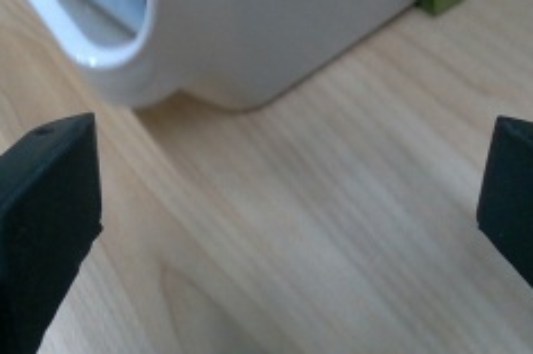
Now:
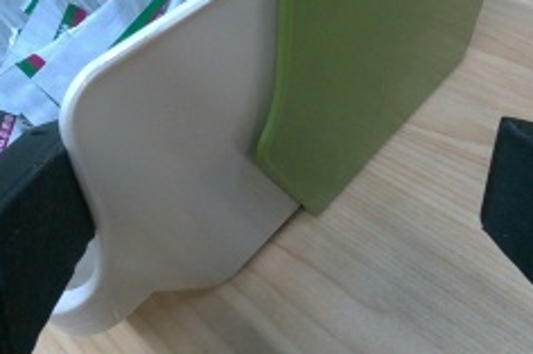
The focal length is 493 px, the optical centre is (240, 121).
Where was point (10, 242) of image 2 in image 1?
on the gripper
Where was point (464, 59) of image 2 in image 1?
out of view
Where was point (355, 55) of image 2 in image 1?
out of view
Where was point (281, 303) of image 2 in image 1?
[397, 72]
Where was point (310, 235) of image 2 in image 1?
[428, 29]
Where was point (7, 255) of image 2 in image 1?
on the gripper
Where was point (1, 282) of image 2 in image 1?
on the gripper
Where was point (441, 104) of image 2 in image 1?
out of view
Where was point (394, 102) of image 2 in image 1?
out of view
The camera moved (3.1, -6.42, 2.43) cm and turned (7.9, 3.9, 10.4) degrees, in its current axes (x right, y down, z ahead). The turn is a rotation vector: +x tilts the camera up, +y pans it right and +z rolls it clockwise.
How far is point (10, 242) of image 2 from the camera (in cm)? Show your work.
Match in image 1: it moves with the camera, so can't triangulate
Estimated depth ≈ 6.3 cm
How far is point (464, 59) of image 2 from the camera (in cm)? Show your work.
Match in image 1: out of view, so can't triangulate
Estimated depth ≈ 24.1 cm
